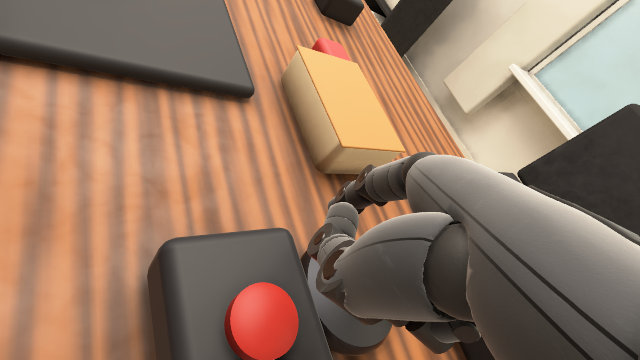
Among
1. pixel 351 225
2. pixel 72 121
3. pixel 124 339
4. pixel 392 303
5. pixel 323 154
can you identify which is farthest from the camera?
pixel 323 154

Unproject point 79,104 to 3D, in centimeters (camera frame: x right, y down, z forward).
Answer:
(-18.5, -5.8, 25.1)

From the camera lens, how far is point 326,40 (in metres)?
0.476

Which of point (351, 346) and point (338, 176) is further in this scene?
point (338, 176)

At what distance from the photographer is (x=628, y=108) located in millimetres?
1207

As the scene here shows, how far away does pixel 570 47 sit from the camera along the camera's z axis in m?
1.930

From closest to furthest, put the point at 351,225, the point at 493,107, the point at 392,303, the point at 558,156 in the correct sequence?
1. the point at 392,303
2. the point at 351,225
3. the point at 558,156
4. the point at 493,107

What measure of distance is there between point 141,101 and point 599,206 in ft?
5.216

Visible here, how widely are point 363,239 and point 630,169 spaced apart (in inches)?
61.85

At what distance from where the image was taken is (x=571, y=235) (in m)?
0.062

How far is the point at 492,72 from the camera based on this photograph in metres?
2.182

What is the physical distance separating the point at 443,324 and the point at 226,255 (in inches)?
4.90

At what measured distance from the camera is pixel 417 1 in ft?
6.879

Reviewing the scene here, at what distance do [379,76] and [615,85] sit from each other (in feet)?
6.312

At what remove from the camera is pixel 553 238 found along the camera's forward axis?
6.3 cm

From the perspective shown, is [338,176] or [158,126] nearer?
[158,126]

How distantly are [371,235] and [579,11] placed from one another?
2430mm

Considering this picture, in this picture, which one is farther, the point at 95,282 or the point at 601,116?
the point at 601,116

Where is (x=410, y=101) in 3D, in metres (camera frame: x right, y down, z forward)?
(0.170, -0.147, 0.615)

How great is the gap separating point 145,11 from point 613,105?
7.549 feet

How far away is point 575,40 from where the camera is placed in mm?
1895

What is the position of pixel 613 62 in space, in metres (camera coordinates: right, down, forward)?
(1.595, -0.639, 1.780)

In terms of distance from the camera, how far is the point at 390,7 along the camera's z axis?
86.75 inches
